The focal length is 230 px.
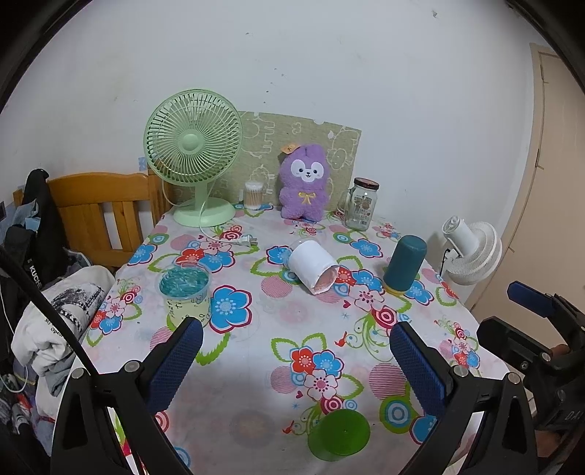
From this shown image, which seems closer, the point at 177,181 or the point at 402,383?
the point at 402,383

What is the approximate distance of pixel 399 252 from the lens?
371mm

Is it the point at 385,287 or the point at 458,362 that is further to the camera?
the point at 385,287

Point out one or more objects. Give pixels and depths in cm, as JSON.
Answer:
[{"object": "green plastic cup", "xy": [338, 433], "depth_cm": 14.9}, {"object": "floral tablecloth", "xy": [256, 351], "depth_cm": 26.6}]

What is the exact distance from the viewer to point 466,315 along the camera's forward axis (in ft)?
1.20

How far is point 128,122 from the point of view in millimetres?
454

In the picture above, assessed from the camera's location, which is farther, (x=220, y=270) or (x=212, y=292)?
(x=220, y=270)

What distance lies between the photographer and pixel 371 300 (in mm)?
370

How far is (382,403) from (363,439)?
0.09 metres

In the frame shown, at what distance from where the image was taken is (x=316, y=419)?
0.20 m

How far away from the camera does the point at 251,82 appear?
480 millimetres

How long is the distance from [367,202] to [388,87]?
40.4 cm

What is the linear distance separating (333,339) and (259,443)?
17.4 cm

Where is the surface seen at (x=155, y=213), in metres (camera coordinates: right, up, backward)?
(-0.432, 0.129, -0.595)

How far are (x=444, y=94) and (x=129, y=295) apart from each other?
1067 mm

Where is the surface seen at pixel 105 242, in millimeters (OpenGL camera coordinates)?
(-711, 48, -624)

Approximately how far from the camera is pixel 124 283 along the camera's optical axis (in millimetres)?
313

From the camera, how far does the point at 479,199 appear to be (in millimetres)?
788
